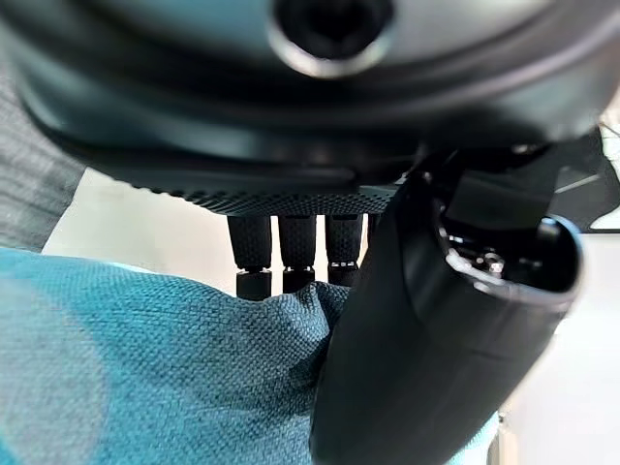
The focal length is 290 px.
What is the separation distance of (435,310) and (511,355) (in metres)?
0.020

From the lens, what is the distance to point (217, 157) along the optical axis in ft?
0.222

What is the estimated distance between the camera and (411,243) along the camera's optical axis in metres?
0.073

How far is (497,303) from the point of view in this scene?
0.065m

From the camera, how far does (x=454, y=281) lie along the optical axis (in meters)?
0.068

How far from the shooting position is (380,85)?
2.12 inches

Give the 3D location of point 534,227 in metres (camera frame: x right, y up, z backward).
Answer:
(0.053, 0.004, -0.074)

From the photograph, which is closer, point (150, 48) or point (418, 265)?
point (150, 48)

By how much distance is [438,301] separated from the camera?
0.072 m

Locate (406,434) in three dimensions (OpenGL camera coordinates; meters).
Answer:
(0.025, -0.058, -0.090)

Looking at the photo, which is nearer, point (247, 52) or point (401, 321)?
point (247, 52)

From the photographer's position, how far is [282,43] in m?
0.050

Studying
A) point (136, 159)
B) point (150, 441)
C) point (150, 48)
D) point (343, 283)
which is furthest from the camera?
point (343, 283)

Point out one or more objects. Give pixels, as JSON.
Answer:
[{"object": "cloth", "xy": [154, 368]}]

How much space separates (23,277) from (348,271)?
0.412 ft

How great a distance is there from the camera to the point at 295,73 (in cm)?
5.3

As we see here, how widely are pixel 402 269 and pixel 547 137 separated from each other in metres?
0.043
